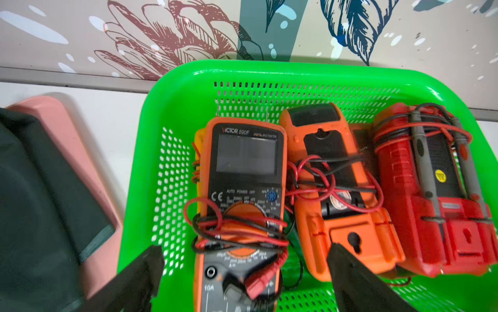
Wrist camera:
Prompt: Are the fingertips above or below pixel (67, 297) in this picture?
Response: above

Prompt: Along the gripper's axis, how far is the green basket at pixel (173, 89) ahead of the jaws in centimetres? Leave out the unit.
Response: 12.4

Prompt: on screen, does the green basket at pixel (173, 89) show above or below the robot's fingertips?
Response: above

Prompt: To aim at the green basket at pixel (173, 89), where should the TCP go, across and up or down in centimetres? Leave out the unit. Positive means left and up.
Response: [7.4, 6.1]

